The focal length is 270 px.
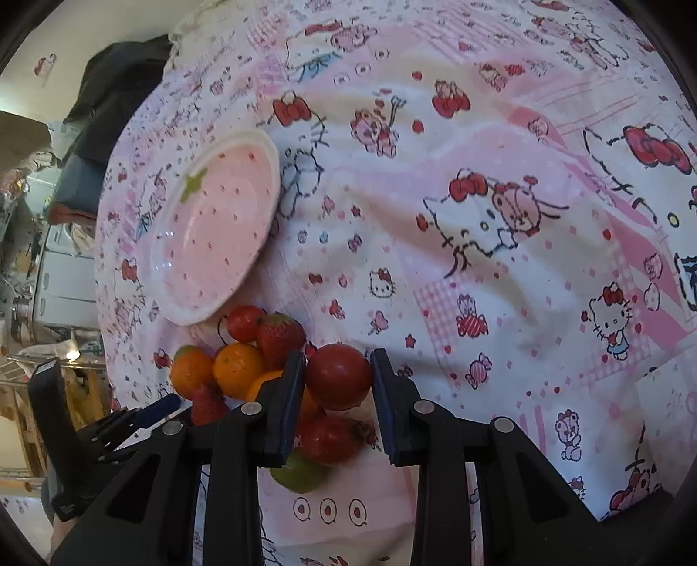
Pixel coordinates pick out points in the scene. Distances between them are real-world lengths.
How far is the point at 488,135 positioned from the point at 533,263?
3.35 inches

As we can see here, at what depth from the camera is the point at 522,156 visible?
0.352 feet

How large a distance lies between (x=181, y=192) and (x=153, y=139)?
0.892ft

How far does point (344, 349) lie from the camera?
0.113 m

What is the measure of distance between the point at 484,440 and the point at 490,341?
60mm

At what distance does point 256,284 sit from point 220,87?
0.360m

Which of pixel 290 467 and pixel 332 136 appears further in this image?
pixel 332 136

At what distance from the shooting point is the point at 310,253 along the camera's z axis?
17.3cm

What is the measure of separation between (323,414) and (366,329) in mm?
57

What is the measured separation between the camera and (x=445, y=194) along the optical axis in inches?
5.02

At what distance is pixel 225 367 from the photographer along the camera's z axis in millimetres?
174

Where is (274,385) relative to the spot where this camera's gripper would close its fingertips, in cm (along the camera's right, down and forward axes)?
(-2.4, -0.1, -3.7)

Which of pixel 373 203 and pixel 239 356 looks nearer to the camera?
pixel 373 203

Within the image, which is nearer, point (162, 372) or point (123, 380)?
point (162, 372)

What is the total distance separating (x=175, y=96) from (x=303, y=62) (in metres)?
0.436

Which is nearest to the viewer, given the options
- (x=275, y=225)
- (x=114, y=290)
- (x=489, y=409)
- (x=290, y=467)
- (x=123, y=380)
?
(x=489, y=409)

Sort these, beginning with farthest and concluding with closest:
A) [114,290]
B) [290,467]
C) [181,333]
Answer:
1. [114,290]
2. [181,333]
3. [290,467]

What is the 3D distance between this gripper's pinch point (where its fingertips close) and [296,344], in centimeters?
4.8

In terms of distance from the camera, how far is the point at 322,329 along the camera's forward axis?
16.8 centimetres

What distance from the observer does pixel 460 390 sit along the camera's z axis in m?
0.115

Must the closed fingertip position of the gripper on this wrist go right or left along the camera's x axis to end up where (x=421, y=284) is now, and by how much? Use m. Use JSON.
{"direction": "right", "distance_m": 0.042}

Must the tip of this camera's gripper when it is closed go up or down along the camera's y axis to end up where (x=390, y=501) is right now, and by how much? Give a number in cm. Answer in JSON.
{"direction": "down", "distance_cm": 7.7}

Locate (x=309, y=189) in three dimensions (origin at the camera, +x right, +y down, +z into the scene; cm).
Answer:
(-2.0, -7.0, 18.0)

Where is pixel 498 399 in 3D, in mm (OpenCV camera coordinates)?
(77, 53, 105)

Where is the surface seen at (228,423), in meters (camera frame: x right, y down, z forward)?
(-0.032, 0.040, 0.067)

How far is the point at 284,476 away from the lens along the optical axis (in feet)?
0.423

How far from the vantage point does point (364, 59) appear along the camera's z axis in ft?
0.560
